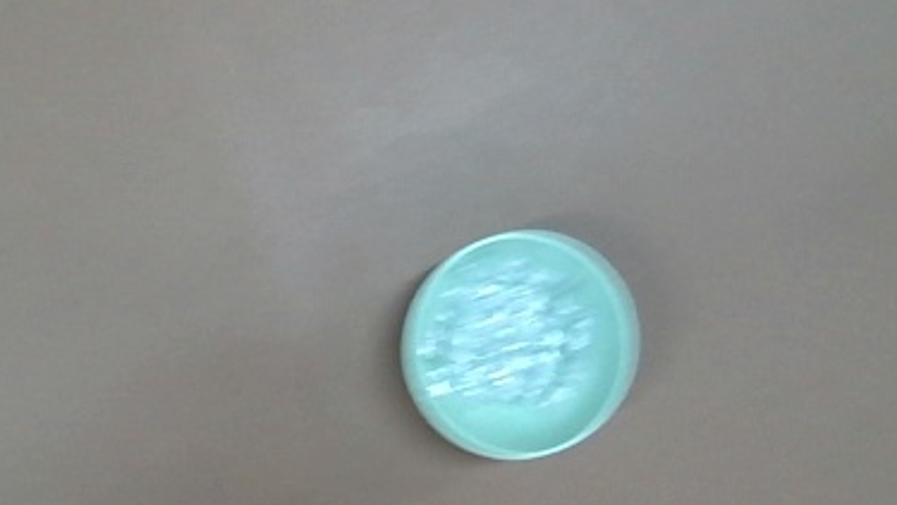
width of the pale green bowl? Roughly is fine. About 14 cm
